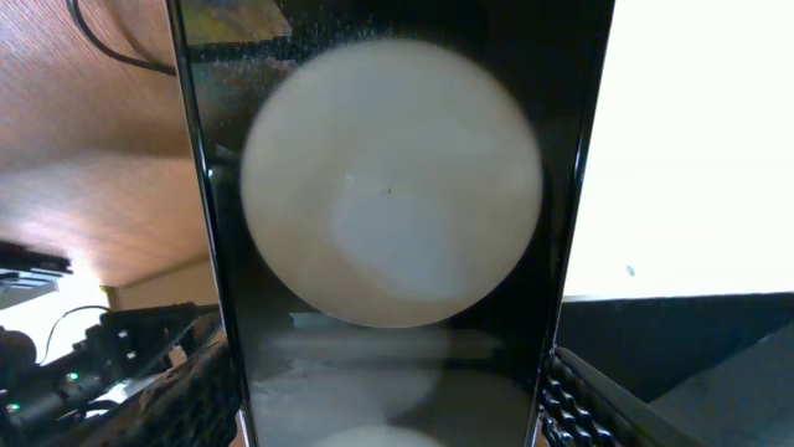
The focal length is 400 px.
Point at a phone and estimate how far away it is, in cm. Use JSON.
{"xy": [390, 113], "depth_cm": 7.1}
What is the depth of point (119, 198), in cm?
47.5
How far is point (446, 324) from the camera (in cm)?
8.7
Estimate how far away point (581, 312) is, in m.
0.797
